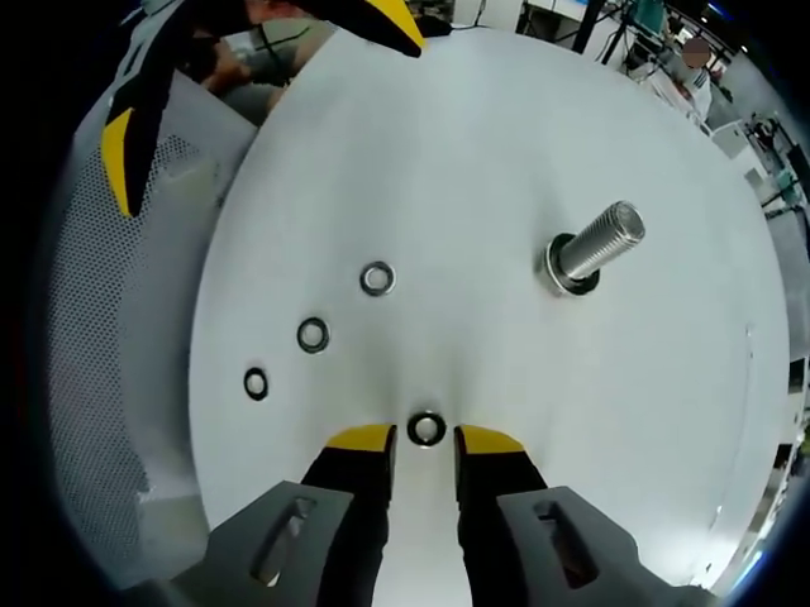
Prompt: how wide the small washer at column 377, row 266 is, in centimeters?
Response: 1.9 cm

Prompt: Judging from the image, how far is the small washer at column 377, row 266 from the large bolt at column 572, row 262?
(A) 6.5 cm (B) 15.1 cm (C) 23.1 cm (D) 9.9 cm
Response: (D)

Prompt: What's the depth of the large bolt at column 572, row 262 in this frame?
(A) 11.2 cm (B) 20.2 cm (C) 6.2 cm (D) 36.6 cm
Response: (A)

